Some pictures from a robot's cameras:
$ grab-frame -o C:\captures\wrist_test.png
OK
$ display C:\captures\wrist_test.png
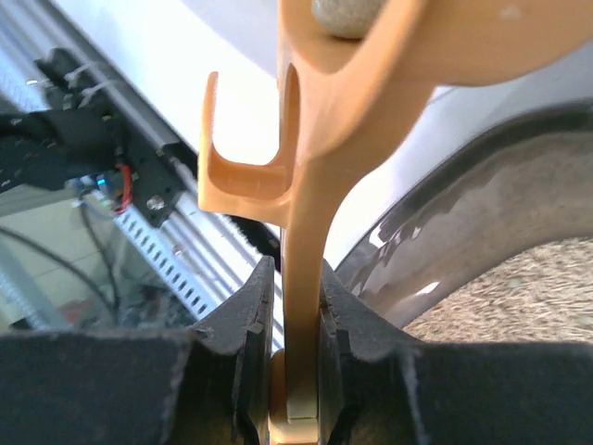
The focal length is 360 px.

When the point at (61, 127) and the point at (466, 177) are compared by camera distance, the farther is the point at (61, 127).
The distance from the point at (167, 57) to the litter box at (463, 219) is 277 mm.
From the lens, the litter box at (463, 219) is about 160 mm away.
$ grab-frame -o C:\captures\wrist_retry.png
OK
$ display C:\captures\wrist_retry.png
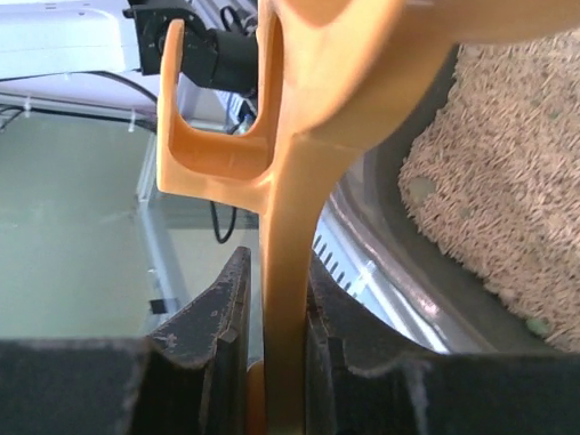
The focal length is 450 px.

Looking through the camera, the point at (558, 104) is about 213 mm away.
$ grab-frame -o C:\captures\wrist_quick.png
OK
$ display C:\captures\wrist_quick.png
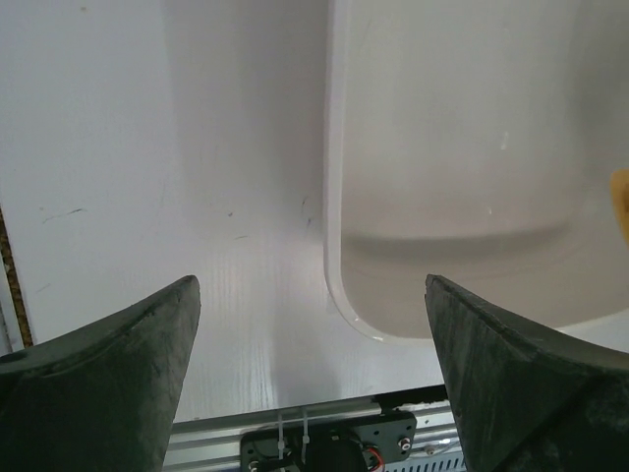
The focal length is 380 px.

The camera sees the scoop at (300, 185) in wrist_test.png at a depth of 70 mm.
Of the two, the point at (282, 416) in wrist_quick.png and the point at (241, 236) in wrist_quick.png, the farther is the point at (282, 416) in wrist_quick.png.
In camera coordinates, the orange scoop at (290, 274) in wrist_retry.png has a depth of 85 mm.
